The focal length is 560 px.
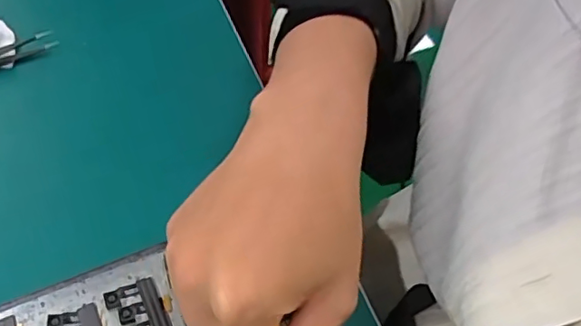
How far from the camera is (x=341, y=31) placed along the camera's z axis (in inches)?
11.03

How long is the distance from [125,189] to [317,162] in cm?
32.0

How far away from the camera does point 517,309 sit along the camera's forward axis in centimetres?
19.8

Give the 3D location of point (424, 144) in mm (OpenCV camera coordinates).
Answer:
(62, -7, 292)

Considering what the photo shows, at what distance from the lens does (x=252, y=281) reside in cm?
20.8

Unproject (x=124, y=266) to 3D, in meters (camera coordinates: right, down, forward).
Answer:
(-0.092, 0.058, 0.297)

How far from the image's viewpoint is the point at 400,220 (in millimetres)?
380

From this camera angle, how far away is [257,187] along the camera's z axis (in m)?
0.229

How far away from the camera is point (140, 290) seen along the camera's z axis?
0.950ft

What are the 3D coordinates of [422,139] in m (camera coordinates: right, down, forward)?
(0.061, -0.010, 0.294)

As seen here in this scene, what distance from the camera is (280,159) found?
234 mm

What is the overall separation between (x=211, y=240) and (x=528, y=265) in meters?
0.111

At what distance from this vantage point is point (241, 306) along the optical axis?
0.204 meters

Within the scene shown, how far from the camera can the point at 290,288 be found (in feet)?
0.699
